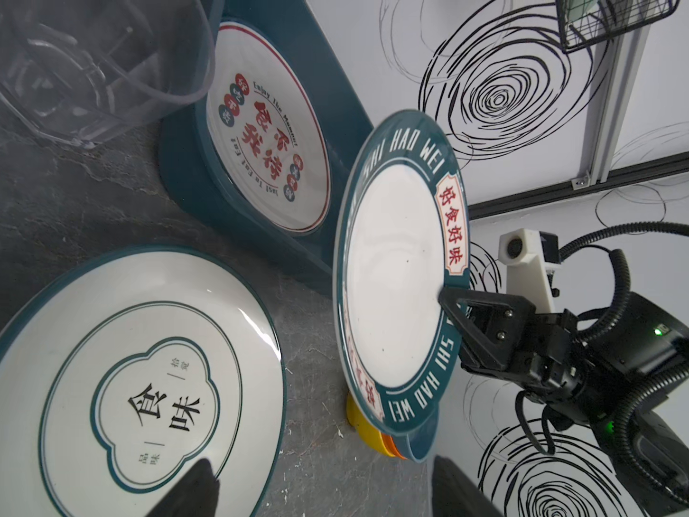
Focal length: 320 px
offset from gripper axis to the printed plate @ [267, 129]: 2.2 inches left, then 3.1 inches up
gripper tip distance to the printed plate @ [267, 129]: 12.9 inches
